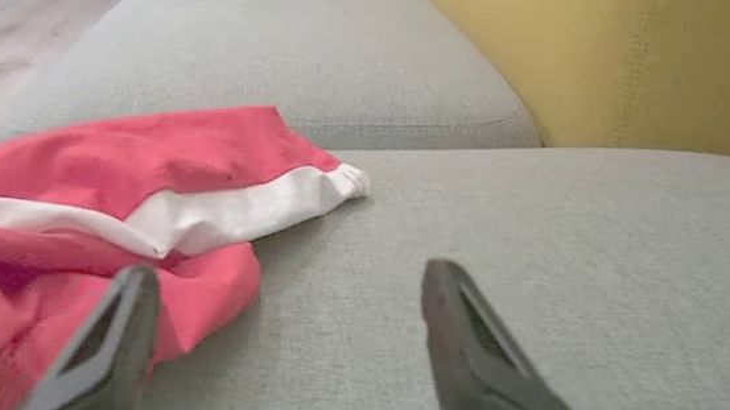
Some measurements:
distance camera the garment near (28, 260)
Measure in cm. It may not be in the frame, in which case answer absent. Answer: Somewhere near 19.0 centimetres.
